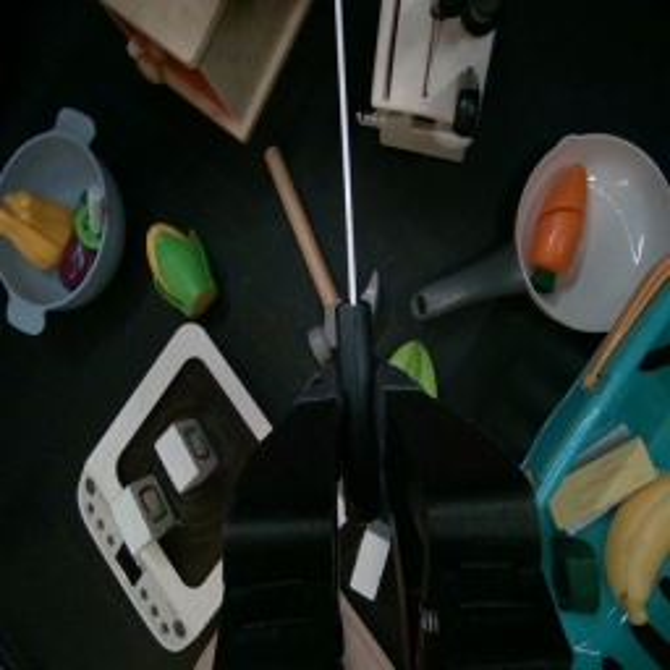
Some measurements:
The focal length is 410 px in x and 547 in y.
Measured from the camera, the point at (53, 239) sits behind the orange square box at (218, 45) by 0.059 metres.
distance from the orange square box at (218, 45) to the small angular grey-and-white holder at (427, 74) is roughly 0.162 metres
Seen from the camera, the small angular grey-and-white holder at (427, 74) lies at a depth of 0.254 metres.
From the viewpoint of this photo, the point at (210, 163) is 0.393 metres away.
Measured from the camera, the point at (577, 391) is 0.232 metres away.
